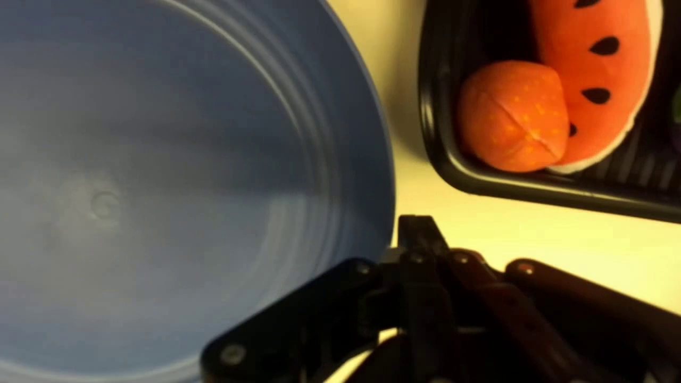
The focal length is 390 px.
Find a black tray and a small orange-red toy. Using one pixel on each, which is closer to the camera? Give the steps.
Black tray: at (558, 194), depth: about 20.6 cm
Small orange-red toy: at (511, 117), depth: about 16.2 cm
Comparison: 16.2 < 20.6
Closer to the camera: small orange-red toy
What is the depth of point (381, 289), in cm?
12.1
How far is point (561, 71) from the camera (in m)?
0.179
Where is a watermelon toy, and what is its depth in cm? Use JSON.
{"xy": [600, 68], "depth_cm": 17.1}
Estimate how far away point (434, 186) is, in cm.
21.6
